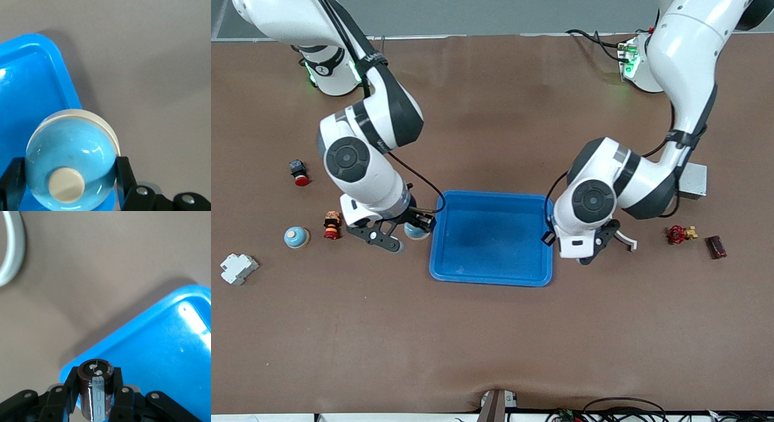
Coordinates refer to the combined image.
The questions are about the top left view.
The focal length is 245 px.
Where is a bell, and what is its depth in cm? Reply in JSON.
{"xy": [68, 169], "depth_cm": 12.7}
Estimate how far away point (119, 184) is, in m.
0.135
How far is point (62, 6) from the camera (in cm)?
31.2
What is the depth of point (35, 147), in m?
0.139
